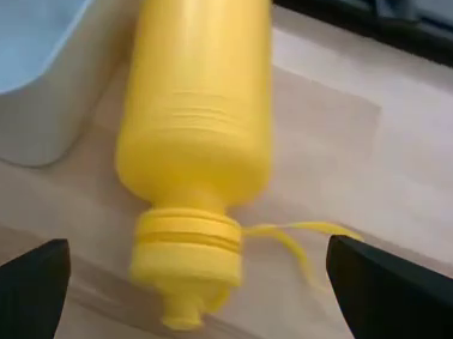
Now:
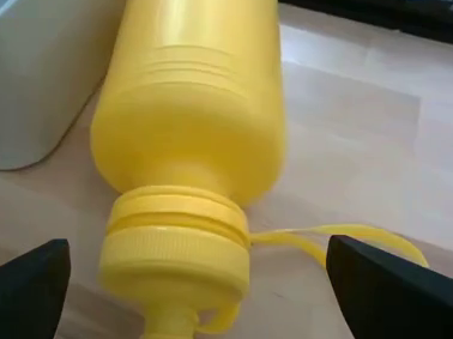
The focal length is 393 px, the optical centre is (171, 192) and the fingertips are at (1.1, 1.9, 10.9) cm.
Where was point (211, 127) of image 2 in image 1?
[217, 163]
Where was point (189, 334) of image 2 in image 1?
[197, 315]
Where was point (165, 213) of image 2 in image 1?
[181, 233]
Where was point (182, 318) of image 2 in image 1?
[192, 304]
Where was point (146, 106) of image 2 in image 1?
[166, 145]
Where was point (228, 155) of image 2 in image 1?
[227, 180]
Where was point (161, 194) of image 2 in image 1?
[177, 217]
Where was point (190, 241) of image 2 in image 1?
[199, 255]
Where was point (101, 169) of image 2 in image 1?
[125, 182]
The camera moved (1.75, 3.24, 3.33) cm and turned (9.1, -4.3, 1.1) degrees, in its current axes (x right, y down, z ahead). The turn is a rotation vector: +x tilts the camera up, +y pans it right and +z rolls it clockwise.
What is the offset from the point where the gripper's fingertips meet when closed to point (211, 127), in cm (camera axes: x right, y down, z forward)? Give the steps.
Match in image 1: (217, 163)
Lens distortion: small
With the camera's turn undone = (217, 163) rotated by (-9.1, 4.3, -1.1) degrees = (247, 224)
Shift in y = 224 - 127 = 97 px
Pixels from centre = 224 - 192 = 32 px
Depth = (focal length * move down - pixels from centre * move ahead) / shift = (393 * 3.24 - 32 * 3.33) / 97 = (1273.32 - 106.56) / 97 = 1166.76 / 97 = 12.0 cm
Right of the camera = (x - centre x) * depth / focal length = (211 - 171) * 12.0 / 393 = 1.2 cm
Down from the camera = (y - centre y) * depth / focal length = (127 - 192) * 12.0 / 393 = -2.0 cm
From the fingertips = (right, down, depth) - fingertips = (1.2, -2.0, 12.0) - (1.1, 1.9, 10.9) = (0.1, -3.9, 1.1) cm
Would closing now pinch that exact spot? no
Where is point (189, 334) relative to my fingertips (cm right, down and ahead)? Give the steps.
Match in image 1: (197, 315)
Lens distortion: small
With the camera's turn undone = (197, 315) rotated by (-9.1, 4.3, -1.1) degrees = (233, 388)
Shift in y = 388 - 334 = 54 px
Pixels from centre = 388 - 192 = 196 px
Depth = (focal length * move down - pixels from centre * move ahead) / shift = (393 * 3.24 - 196 * 3.33) / 54 = (1273.32 - 652.68) / 54 = 620.64 / 54 = 11.5 cm
Right of the camera = (x - centre x) * depth / focal length = (189 - 171) * 11.5 / 393 = 0.5 cm
Down from the camera = (y - centre y) * depth / focal length = (334 - 192) * 11.5 / 393 = 4.2 cm
From the fingertips = (right, down, depth) - fingertips = (0.5, 4.2, 11.5) - (1.1, 1.9, 10.9) = (-0.6, 2.3, 0.6) cm
Would closing now pinch that exact spot? no
